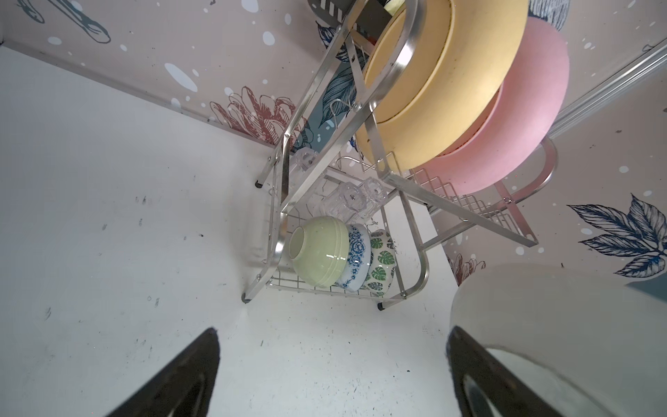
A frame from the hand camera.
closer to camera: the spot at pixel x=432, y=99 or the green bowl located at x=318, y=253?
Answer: spot at pixel x=432, y=99
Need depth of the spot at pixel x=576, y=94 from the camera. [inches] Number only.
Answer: 25.7
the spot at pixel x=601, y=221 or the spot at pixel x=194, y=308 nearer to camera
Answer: spot at pixel x=194, y=308
